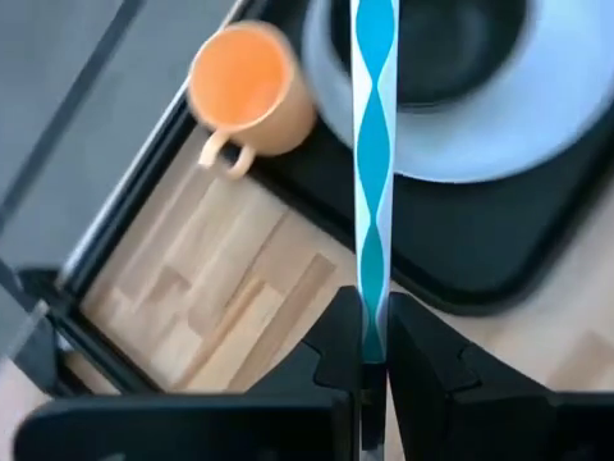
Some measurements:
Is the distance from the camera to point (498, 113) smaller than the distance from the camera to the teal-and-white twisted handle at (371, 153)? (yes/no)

No.

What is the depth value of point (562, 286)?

About 322mm.

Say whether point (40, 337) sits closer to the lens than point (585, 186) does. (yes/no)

No.

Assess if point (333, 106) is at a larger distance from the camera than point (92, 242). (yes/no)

No.

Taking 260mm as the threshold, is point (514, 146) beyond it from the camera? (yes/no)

Yes.

